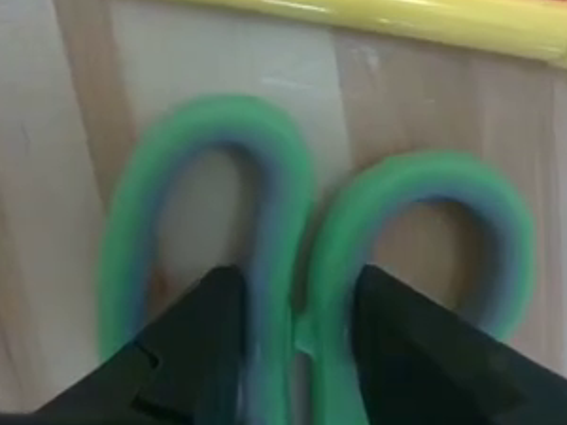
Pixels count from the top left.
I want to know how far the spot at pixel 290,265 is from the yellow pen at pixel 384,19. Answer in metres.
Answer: about 0.038 meters
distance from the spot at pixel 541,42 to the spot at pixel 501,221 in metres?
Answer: about 0.028 meters
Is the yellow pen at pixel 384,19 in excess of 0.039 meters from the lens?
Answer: yes
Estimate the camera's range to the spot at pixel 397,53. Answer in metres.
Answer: about 0.093 meters
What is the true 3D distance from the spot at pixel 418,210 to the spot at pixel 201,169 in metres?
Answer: about 0.035 meters
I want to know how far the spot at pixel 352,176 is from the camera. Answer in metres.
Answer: about 0.094 meters
